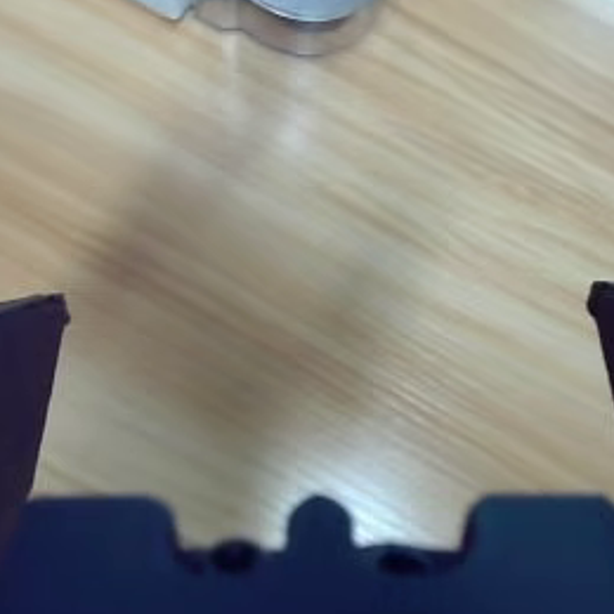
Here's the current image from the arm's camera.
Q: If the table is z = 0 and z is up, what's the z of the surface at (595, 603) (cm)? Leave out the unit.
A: 21.3
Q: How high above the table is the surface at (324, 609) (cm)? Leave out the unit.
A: 21.1
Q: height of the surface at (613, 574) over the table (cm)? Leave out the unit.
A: 21.2
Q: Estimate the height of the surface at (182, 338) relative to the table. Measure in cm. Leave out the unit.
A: 0.0
